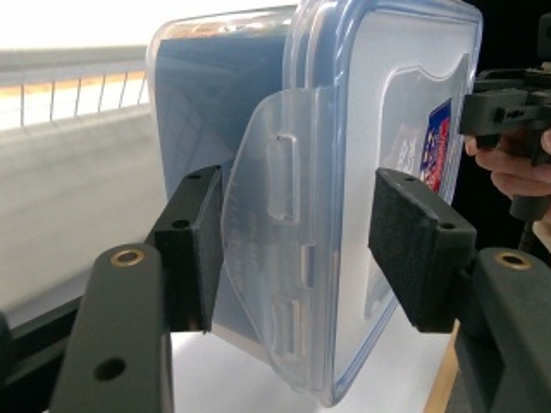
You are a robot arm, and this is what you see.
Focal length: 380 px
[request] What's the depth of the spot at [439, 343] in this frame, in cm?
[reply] I'd estimate 46.0 centimeters.
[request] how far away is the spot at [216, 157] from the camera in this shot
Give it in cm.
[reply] 13.4 centimeters from the camera.
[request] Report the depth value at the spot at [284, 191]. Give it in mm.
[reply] 109 millimeters, roughly.
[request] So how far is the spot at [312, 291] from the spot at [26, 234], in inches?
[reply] It's about 11.7 inches.
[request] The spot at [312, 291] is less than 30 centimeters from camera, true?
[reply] Yes
